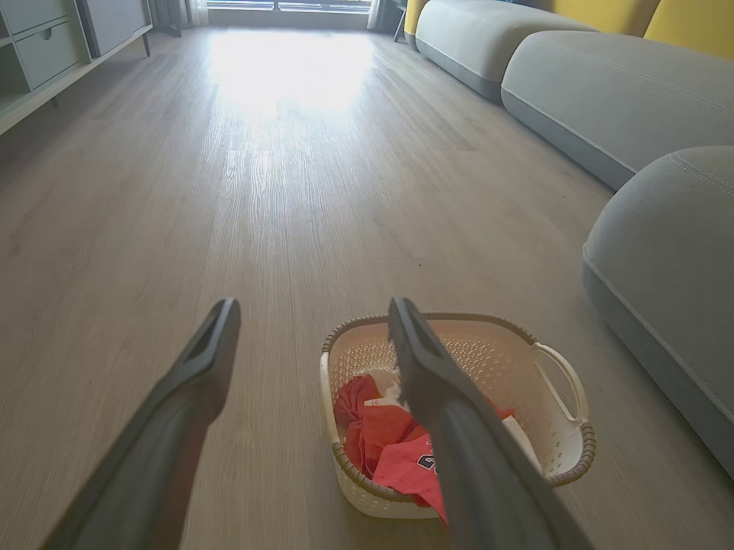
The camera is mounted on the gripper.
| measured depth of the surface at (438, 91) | 1943 mm |
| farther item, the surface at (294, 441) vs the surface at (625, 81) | the surface at (625, 81) |
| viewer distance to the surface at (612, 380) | 698 mm |
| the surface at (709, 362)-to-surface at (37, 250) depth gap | 219 mm |
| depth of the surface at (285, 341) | 672 mm |
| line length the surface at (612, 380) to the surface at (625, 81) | 926 mm |
